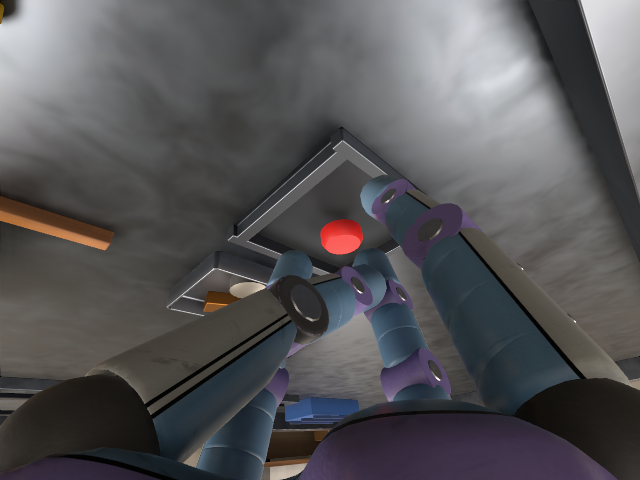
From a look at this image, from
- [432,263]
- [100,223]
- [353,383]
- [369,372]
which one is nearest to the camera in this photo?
[432,263]

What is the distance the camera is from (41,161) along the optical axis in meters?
0.291

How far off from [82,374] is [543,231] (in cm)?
106.2

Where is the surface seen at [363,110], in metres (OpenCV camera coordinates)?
(0.037, -0.111, 0.279)

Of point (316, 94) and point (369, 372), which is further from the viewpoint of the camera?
point (369, 372)

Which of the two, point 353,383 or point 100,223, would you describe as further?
point 353,383

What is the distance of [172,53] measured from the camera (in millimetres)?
228

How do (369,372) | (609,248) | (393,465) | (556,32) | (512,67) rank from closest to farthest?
(393,465)
(556,32)
(512,67)
(609,248)
(369,372)

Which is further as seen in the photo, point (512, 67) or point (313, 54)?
point (512, 67)

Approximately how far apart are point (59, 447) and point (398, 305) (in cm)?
13.8

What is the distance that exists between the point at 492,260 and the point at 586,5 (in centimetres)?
16.2

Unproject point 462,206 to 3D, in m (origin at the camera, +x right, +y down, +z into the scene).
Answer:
(0.176, -0.041, 0.403)

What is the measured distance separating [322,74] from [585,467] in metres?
0.267

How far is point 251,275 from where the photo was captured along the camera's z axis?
1.464 ft

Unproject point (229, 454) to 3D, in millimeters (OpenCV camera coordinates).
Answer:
(-31, 74, 113)

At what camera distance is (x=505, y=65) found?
0.844ft

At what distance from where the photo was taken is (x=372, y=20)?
0.222 meters

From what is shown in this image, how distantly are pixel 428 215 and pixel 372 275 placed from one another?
0.181 ft

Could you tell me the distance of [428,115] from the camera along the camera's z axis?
0.289 m

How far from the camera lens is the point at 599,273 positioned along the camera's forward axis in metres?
0.611

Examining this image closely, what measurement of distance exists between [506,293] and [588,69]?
20.9cm

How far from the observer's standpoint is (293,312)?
0.309 feet

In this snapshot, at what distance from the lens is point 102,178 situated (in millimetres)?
314
